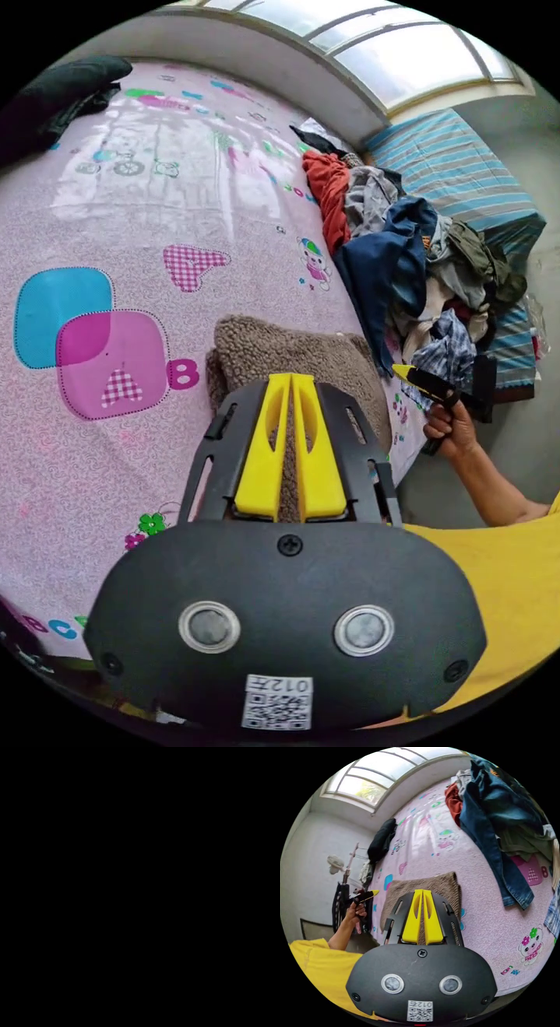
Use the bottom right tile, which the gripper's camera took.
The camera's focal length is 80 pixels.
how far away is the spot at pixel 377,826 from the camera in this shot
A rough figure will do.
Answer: 167 cm
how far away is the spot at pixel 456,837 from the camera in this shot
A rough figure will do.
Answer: 31 cm
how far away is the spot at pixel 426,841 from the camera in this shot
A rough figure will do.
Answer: 43 cm
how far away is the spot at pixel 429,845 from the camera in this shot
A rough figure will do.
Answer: 41 cm
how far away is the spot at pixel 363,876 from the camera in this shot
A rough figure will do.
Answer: 101 cm
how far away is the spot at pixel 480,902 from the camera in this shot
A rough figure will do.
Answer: 21 cm
